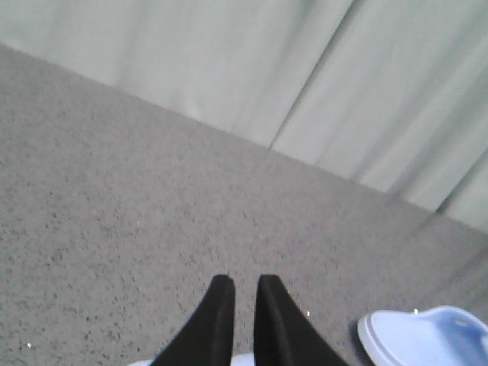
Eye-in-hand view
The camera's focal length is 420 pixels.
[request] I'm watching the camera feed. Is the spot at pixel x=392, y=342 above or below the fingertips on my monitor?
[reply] The spot at pixel x=392, y=342 appears below the fingertips in the 2D image.
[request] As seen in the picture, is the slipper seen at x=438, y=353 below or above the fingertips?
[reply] In the picture, the slipper seen at x=438, y=353 is below the fingertips.
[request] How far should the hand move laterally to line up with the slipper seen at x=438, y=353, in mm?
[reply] My estimate is 200 millimetres right.
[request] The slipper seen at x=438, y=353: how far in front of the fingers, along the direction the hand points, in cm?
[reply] That'd be 25 centimetres.
